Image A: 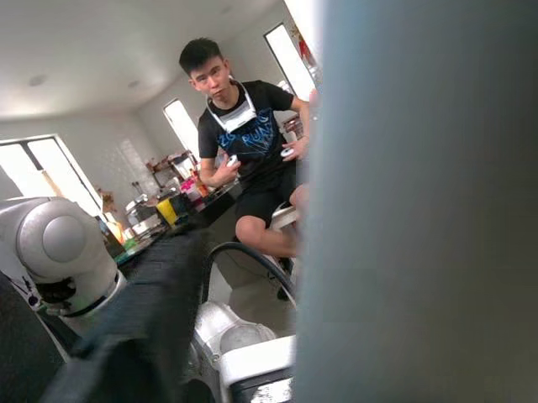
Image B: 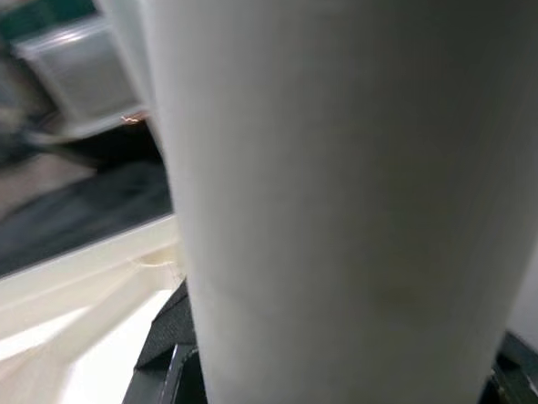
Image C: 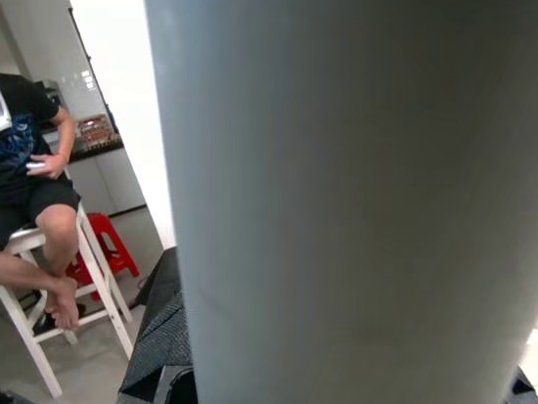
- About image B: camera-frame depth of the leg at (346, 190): 2in
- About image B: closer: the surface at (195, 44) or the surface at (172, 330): the surface at (195, 44)
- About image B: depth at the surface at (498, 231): 2in
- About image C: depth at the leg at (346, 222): 2in
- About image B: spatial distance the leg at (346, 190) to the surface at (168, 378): 2in
